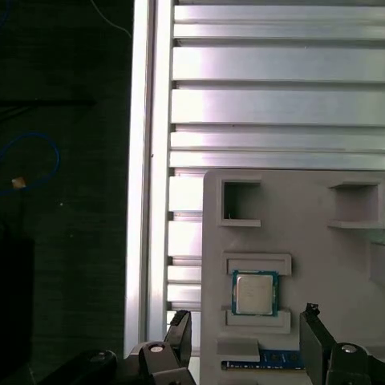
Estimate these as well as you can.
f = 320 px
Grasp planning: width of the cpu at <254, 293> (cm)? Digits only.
3.8

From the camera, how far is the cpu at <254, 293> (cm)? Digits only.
26.1

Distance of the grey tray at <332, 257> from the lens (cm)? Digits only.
27.4

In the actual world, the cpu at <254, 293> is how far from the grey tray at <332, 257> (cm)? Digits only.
7.5

